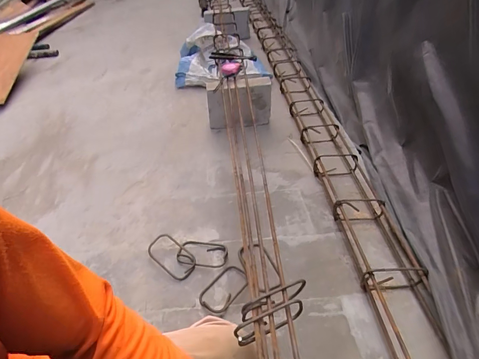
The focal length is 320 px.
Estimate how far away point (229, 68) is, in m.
1.436
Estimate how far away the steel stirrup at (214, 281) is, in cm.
86.5
